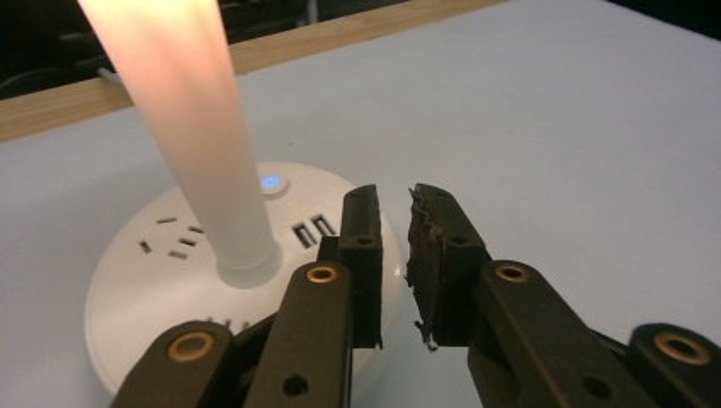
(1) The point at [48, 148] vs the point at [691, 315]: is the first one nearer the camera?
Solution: No.
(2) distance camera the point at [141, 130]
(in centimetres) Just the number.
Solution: 23.7
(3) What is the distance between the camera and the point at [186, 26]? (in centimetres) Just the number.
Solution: 6.7
